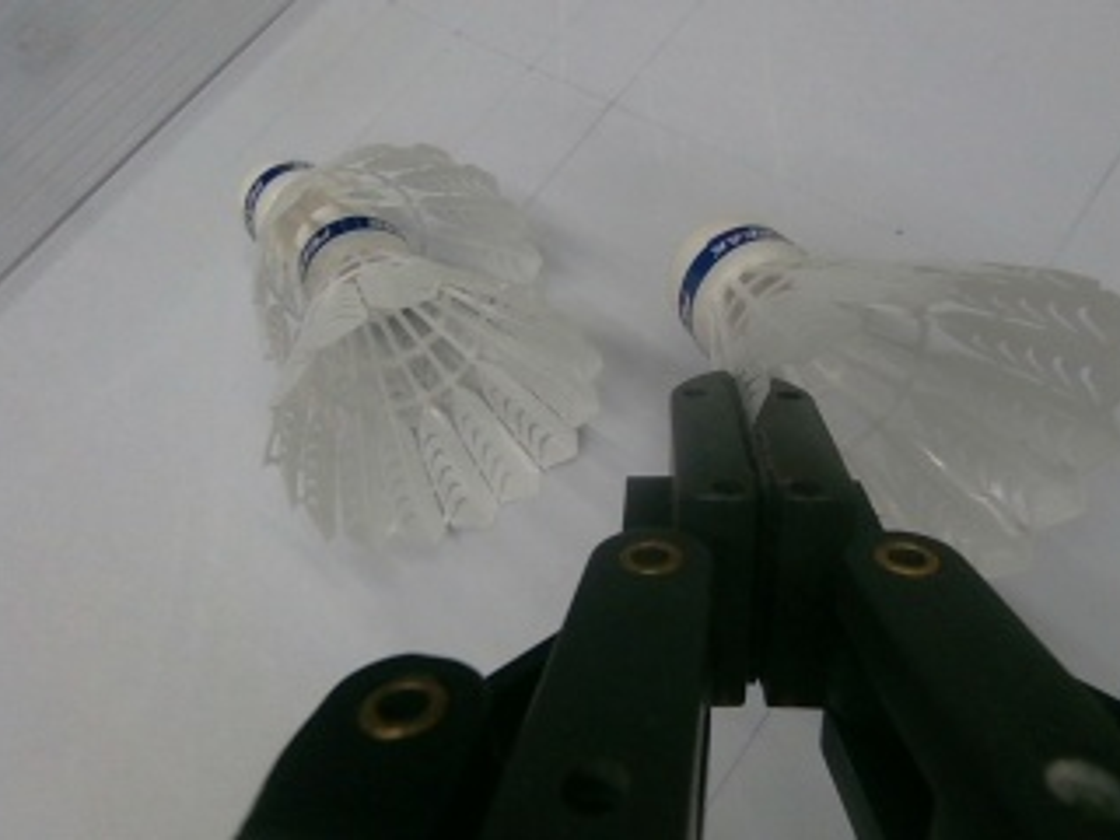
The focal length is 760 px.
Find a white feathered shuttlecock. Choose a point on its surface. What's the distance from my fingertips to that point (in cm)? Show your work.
Where the fingertips would meet: pixel (734, 464), depth ~ 11.2 cm
White feathered shuttlecock: pixel (435, 397), depth ~ 17.5 cm
Ahead = object depth - fingertip depth = 17.5 - 11.2 = 6.3 cm
Right of the fingertips ~ -6.4 cm
Down from the fingertips ~ -1.2 cm
Distance = sqrt(ahead**2 + right**2 + down**2) = sqrt(6.3**2 + (-6.4)**2 + (-1.2)**2) = 9.1 cm
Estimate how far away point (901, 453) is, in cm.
13.8
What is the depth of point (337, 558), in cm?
17.2
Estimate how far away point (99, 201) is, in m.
0.225
